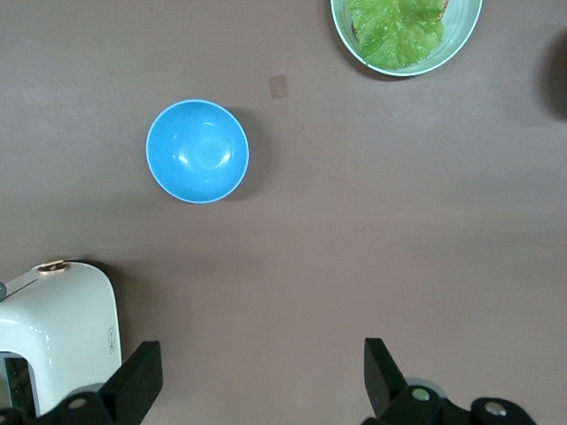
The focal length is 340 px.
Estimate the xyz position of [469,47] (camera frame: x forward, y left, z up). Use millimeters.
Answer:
(477, -256, 237)

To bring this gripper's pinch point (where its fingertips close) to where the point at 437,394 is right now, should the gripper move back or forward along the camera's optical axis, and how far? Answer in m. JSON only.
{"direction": "back", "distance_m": 0.059}

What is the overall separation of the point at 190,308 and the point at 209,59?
381 millimetres

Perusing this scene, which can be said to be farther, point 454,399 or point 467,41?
point 454,399

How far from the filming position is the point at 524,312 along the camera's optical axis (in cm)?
56.2

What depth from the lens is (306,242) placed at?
1.756 ft

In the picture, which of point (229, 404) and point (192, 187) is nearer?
point (192, 187)

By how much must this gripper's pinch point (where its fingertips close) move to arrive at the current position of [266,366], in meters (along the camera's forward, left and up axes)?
(0.417, 0.024, -0.192)

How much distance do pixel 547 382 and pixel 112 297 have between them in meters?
0.740

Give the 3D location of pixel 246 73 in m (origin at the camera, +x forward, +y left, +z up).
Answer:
(0.483, 0.056, 0.202)

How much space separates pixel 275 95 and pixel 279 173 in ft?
0.369

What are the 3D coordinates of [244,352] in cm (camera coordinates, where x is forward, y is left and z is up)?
(57.5, 6.9, -23.0)

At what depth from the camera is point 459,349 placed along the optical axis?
575 millimetres

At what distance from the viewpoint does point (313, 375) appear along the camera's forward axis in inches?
23.02

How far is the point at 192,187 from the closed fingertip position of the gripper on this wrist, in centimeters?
36.0

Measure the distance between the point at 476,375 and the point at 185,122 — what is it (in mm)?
628

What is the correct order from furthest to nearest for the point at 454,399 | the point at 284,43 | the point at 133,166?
the point at 454,399 > the point at 133,166 > the point at 284,43

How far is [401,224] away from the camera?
0.529 meters

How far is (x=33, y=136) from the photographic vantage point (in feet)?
1.636

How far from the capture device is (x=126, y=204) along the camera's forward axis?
0.521 metres

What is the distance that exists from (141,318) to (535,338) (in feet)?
2.159

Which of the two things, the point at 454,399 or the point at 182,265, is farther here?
the point at 454,399

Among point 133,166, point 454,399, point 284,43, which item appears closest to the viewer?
point 284,43

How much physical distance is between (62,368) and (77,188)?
0.253 meters

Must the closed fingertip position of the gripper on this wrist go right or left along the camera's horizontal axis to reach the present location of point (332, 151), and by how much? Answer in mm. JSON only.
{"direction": "right", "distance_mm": 79}

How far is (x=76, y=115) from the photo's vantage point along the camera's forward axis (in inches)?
19.42

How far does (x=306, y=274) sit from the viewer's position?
54.6 cm
